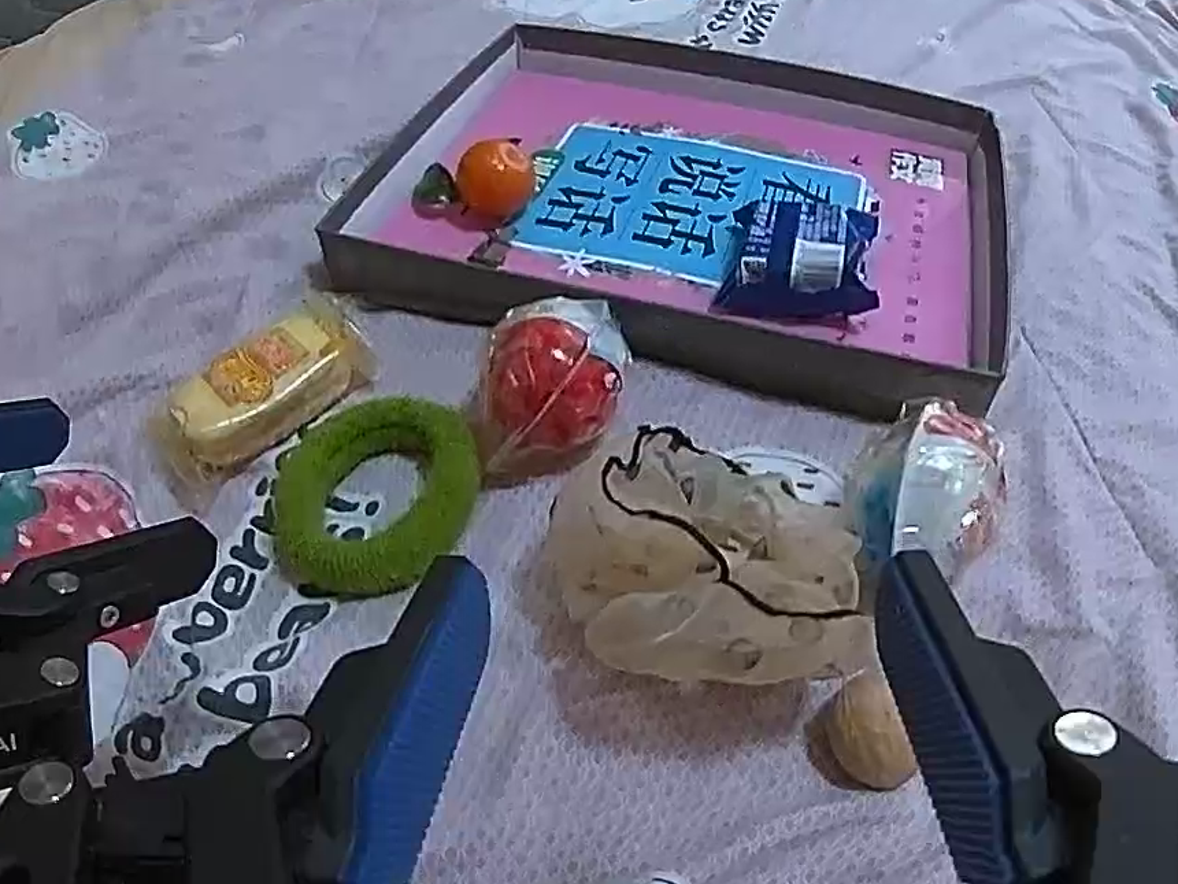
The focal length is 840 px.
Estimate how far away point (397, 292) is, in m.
0.356
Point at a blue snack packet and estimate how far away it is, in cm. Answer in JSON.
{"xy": [799, 258], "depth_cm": 35.6}
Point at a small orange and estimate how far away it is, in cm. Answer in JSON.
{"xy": [493, 178], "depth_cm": 39.1}
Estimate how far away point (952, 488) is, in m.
0.248
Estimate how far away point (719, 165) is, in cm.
44.6
